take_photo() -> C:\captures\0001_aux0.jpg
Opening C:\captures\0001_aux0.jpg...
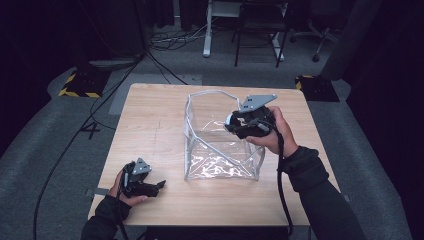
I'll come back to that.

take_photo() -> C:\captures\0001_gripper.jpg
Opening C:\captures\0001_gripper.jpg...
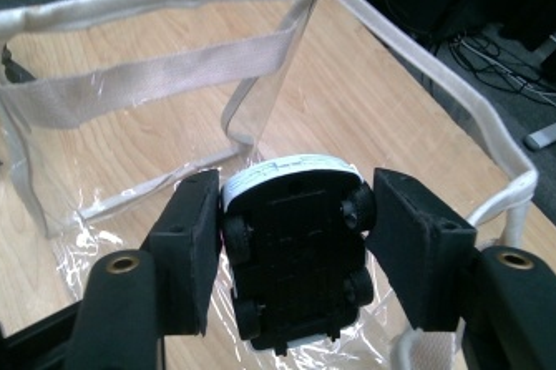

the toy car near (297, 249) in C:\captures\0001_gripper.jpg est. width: 0.037 m
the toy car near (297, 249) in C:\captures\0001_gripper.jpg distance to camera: 0.094 m
